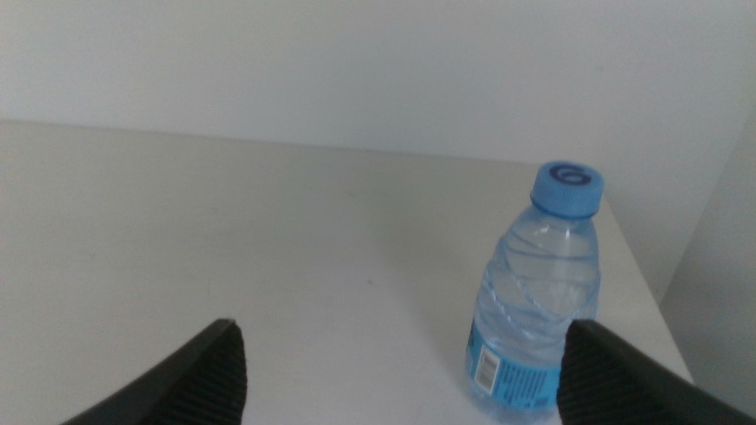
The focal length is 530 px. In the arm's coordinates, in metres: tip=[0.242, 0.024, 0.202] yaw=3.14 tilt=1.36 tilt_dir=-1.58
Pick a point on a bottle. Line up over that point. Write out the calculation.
Bottle: pixel (541, 276)
Spot straight below the gripper: below the image
Offset right in the image ≈ 0.081 m
Offset up in the image ≈ 0.129 m
Image right, in the arm's axes = (cos(yaw), sin(yaw)) = (cos(3.14), sin(3.14)) = (-1.000, 0.002)
Image up, in the arm's axes = (-sin(yaw), cos(yaw)) = (-0.002, -1.000)
Move = offset right × image right + offset up × image up = 0.081 × (-1.000, 0.002) + 0.129 × (-0.002, -1.000) = (-0.081, -0.129) m
Goal = tip + move = (0.242, 0.024) + (-0.081, -0.129) = (0.161, -0.105) m
Distance to move = √((-0.081)² + (-0.129)²) = 0.152 m
Lined up to begin with (within 0.02 m)? 0.152 ≥ 0.02, so no
